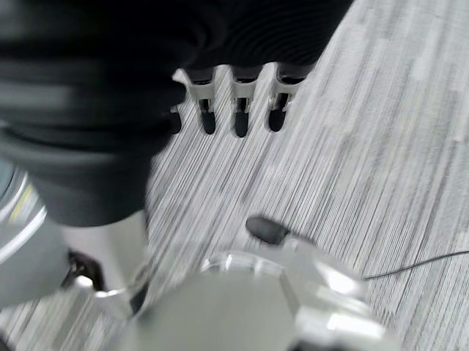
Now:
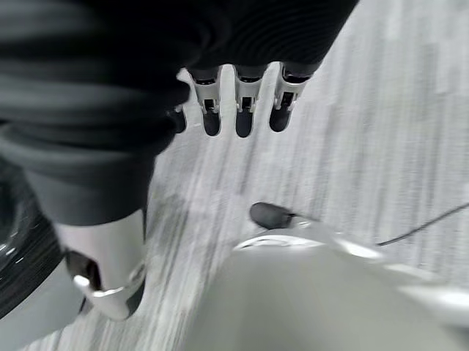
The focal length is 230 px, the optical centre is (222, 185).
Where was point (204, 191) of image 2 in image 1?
[206, 191]
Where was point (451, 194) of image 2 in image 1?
[445, 240]
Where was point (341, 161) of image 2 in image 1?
[345, 188]
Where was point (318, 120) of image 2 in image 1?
[330, 144]
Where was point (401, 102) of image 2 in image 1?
[414, 142]
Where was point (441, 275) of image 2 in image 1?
[418, 316]
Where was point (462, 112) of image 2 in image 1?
out of view
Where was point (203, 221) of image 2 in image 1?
[200, 221]
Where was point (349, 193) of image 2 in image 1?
[347, 221]
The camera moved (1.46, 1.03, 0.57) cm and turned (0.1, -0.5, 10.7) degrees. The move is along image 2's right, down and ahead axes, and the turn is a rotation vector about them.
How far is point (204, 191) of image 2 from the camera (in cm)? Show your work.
In image 1: (206, 191)
Lens distortion: small
Corrected for the turn = (206, 191) rotated by (-0.1, 0.5, -10.7) degrees = (209, 194)
Disparity in x = 209 - 204 = 5 px, too small to triangulate
Depth ~ 61.8 cm
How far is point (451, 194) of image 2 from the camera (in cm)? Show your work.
In image 1: (445, 240)
Lens distortion: small
Corrected for the turn = (445, 240) rotated by (-0.1, 0.5, -10.7) degrees = (455, 198)
Disparity in x = 455 - 451 = 4 px, too small to triangulate
Depth ~ 52.2 cm
